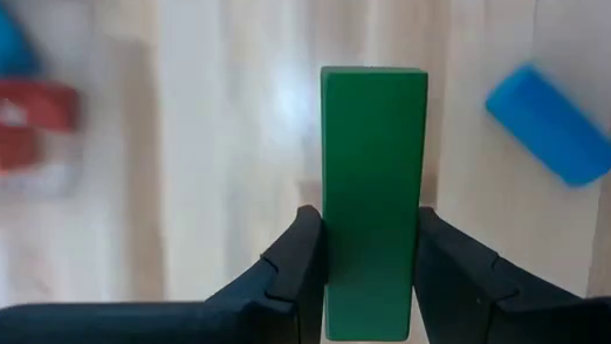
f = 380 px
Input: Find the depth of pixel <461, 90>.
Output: about 200 mm
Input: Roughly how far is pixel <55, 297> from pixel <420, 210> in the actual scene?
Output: about 295 mm
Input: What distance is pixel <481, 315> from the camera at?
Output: about 60 mm
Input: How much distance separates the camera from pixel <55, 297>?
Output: about 288 mm
